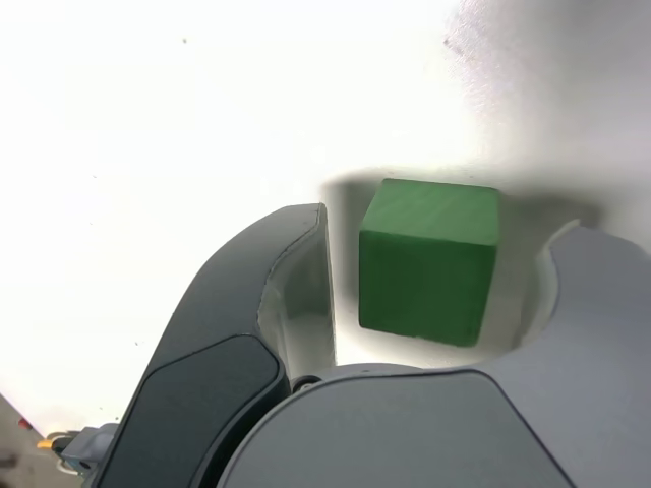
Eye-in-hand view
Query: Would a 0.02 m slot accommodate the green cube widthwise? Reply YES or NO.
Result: NO
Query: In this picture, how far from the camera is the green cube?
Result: Around 0.115 m
